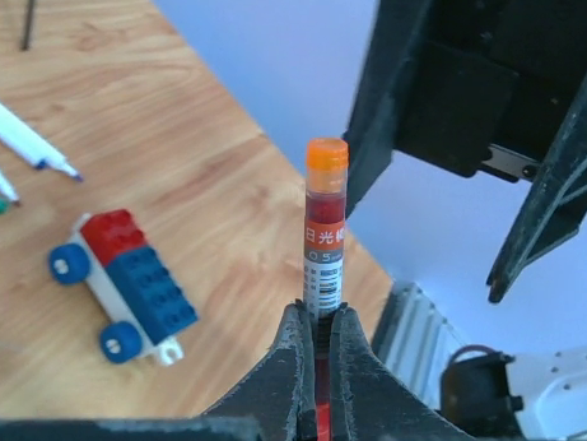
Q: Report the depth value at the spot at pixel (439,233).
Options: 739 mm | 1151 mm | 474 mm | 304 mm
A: 739 mm
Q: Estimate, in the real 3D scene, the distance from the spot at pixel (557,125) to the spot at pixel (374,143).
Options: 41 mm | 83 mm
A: 83 mm
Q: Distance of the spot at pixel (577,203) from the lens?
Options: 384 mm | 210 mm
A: 210 mm
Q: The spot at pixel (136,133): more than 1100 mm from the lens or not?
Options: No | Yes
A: No
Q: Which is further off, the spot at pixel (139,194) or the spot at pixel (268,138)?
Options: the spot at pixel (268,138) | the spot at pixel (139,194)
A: the spot at pixel (268,138)
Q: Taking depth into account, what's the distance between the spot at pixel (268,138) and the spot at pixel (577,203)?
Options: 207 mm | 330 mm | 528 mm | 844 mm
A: 528 mm
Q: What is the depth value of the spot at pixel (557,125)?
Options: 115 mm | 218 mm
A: 218 mm
